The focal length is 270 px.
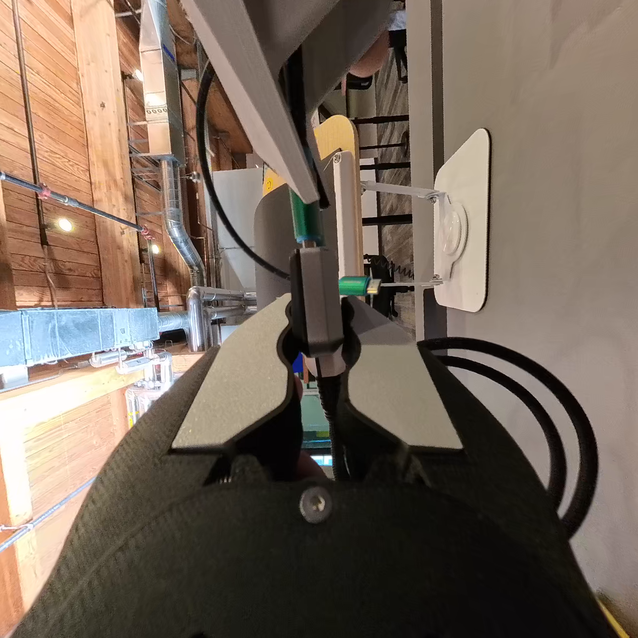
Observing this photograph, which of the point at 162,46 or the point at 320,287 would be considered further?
the point at 162,46

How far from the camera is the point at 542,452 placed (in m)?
0.257

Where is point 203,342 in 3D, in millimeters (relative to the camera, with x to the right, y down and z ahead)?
(-1387, 277, 3214)

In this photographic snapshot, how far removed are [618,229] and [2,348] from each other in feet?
7.231

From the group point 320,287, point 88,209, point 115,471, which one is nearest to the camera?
point 115,471

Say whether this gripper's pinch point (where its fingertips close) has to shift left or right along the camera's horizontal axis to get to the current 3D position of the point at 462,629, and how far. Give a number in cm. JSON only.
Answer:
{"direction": "right", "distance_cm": 1.9}

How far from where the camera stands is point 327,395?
116 millimetres

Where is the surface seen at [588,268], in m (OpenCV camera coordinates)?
(0.202, -0.038, 0.201)

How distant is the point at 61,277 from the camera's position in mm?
2551

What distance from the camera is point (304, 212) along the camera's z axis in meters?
0.097

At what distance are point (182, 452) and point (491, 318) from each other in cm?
36.3

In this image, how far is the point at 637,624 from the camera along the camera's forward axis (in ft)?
0.586

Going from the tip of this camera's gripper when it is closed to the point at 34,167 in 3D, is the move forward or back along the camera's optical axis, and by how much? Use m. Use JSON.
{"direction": "forward", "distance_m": 2.194}

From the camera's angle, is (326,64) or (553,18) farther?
(553,18)

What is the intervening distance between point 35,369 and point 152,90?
312.9 centimetres

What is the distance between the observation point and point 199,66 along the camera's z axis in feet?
14.386

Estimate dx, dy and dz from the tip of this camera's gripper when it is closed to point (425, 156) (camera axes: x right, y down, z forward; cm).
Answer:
(20.6, -30.4, 37.6)

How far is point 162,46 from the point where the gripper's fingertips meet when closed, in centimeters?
454.5

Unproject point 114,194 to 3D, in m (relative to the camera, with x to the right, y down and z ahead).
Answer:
(-2.221, -1.349, 2.902)

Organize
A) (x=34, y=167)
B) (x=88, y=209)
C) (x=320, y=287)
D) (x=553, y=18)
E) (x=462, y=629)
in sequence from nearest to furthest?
(x=462, y=629), (x=320, y=287), (x=553, y=18), (x=88, y=209), (x=34, y=167)

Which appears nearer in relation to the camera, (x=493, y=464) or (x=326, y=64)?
(x=493, y=464)

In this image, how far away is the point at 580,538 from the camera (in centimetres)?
21.9

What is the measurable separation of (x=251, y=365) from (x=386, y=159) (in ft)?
15.153

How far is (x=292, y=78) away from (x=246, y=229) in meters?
5.072

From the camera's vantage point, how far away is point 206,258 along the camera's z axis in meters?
4.276

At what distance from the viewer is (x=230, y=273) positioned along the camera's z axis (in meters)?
4.832

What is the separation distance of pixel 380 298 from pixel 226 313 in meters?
2.623
